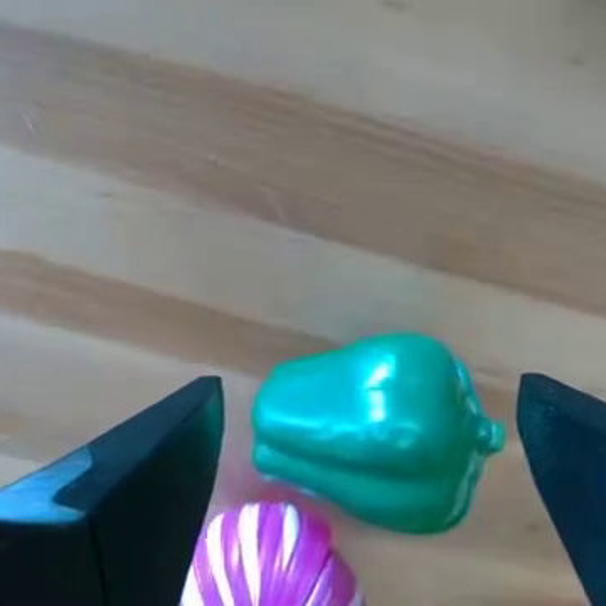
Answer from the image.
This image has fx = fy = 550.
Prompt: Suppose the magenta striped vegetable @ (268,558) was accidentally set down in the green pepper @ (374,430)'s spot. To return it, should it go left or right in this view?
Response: Left.

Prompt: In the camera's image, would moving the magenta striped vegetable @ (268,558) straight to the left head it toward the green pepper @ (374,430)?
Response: No.

